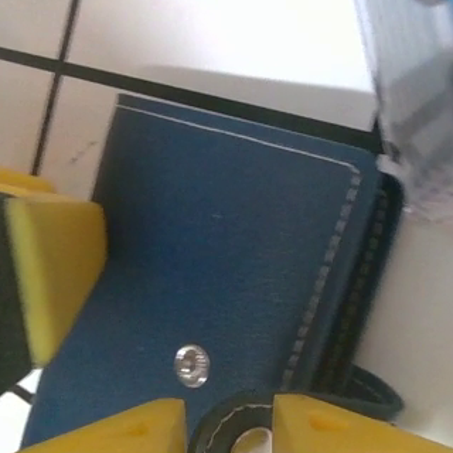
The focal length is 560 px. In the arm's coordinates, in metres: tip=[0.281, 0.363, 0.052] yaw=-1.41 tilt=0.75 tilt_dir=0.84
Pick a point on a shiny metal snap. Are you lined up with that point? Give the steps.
Shiny metal snap: at (191, 361)
Where the gripper would land if lowered vertically: (242, 420)
Error right in the picture ≈ -0.019 m
Error up in the picture ≈ 0.006 m
Picture right, in the arm's axes = (cos(yaw), sin(yaw)) = (cos(-1.41), sin(-1.41)) = (0.160, -0.987)
Picture up, in the arm's axes = (-sin(yaw), cos(yaw)) = (0.987, 0.160)
Move = error right * picture right + error up * picture up = -0.019 * (0.160, -0.987) + 0.006 * (0.987, 0.160) = (0.003, 0.020) m
Target = tip + move = (0.281, 0.363) + (0.003, 0.020) = (0.284, 0.383) m
Distance to move = sqrt(0.003^2 + 0.020^2) = 0.02022 m
Lined up (within 0.02 m)? 0.02022 >= 0.02, so no
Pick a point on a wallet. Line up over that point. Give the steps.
Wallet: at (251, 228)
Where the gripper would land if lowered vertically: (242, 420)
Error right in the picture ≈ -0.004 m
Error up in the picture ≈ 0.034 m
Picture right, in the arm's axes = (cos(yaw), sin(yaw)) = (cos(-1.41), sin(-1.41)) = (0.160, -0.987)
Picture up, in the arm's axes = (-sin(yaw), cos(yaw)) = (0.987, 0.160)
Move = error right * picture right + error up * picture up = -0.004 * (0.160, -0.987) + 0.034 * (0.987, 0.160) = (0.033, 0.009) m
Target = tip + move = (0.281, 0.363) + (0.033, 0.009) = (0.314, 0.372) m
Distance to move = sqrt(0.033^2 + 0.009^2) = 0.034 m
Already lined up (within 0.02 m)? 0.034 >= 0.02, so no
